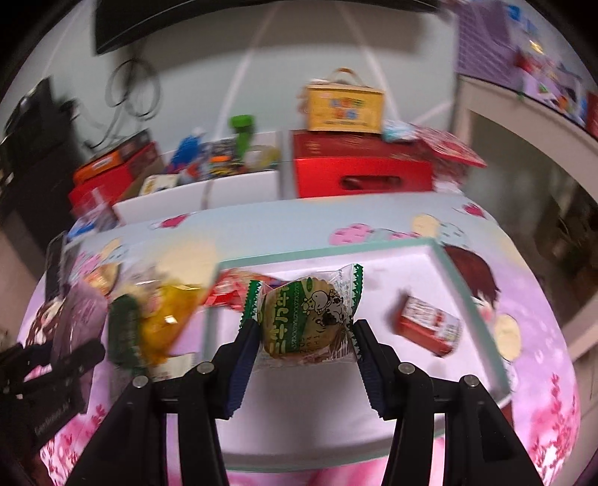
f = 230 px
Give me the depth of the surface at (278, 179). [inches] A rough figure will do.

Its depth is about 17 in.

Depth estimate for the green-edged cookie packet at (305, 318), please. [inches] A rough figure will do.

Around 4 in.

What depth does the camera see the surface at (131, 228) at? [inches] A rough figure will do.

I'd say 15 in.

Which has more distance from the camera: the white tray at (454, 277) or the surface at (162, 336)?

The white tray at (454, 277) is the farther one.

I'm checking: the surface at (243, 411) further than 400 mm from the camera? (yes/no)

no

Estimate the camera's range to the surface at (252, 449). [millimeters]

Depth: 153 mm.

